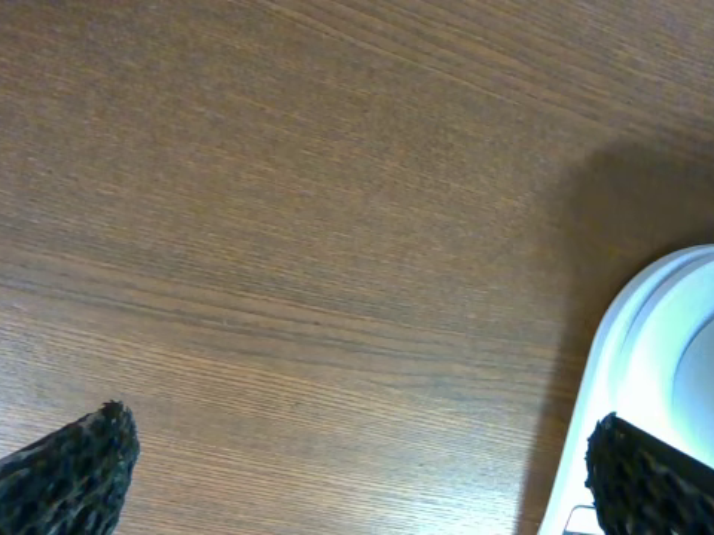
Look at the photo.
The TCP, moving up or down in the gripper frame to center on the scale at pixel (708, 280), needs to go 4.5 cm down.
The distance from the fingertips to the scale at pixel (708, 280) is 24.0 cm.
